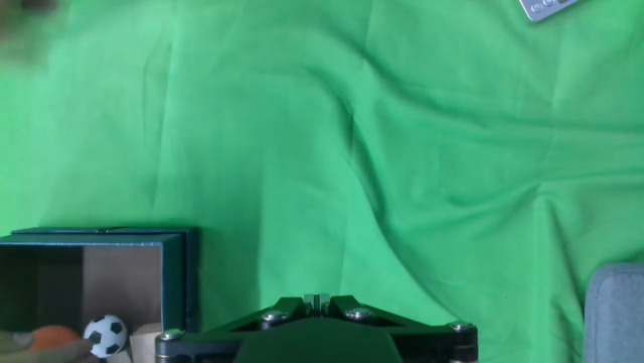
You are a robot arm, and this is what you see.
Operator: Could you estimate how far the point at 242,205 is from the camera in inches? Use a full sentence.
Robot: The z-distance from the camera to the point at 242,205 is 16.7 in.
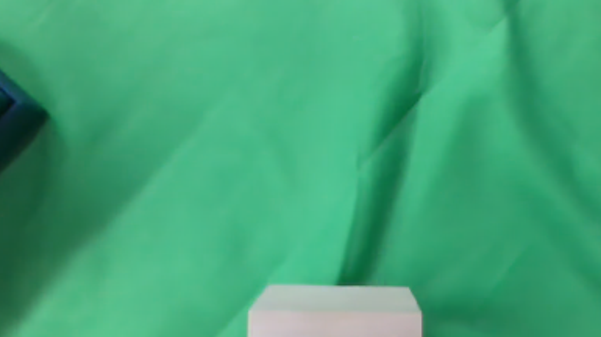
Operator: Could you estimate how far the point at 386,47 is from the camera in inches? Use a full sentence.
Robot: The z-distance from the camera to the point at 386,47 is 12.9 in.
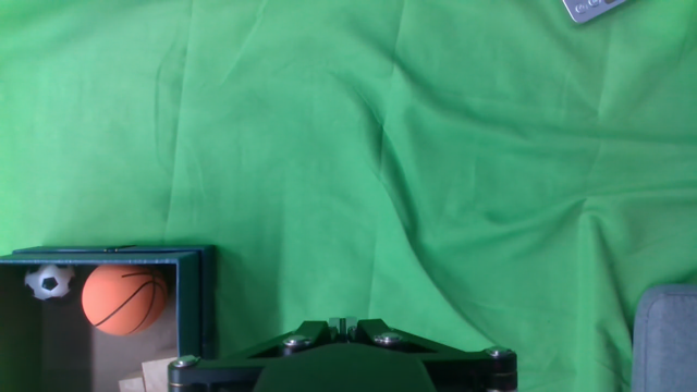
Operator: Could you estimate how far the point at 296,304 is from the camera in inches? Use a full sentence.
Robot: The z-distance from the camera to the point at 296,304 is 16.7 in.
